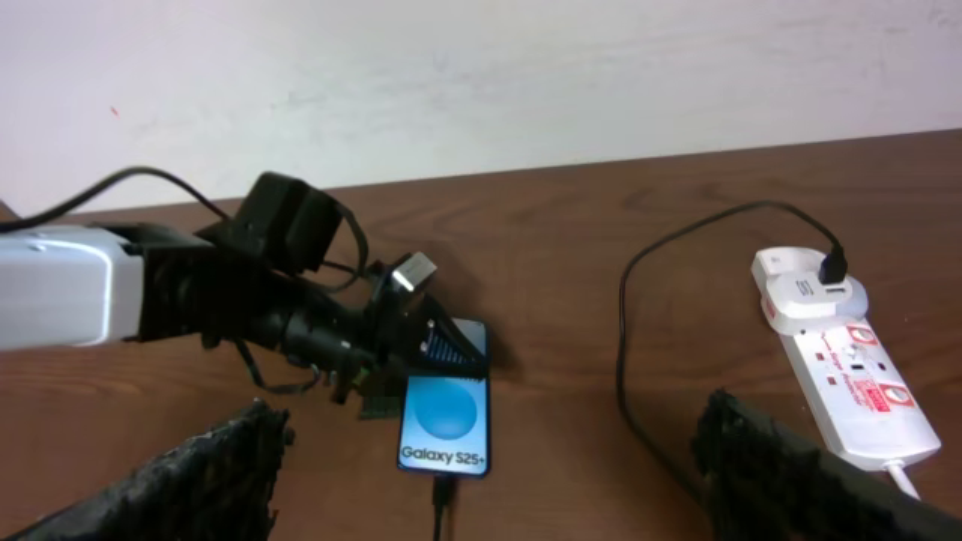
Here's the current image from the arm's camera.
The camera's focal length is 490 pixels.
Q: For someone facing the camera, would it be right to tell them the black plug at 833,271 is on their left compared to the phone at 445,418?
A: yes
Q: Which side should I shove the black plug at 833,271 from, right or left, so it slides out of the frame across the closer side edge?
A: left
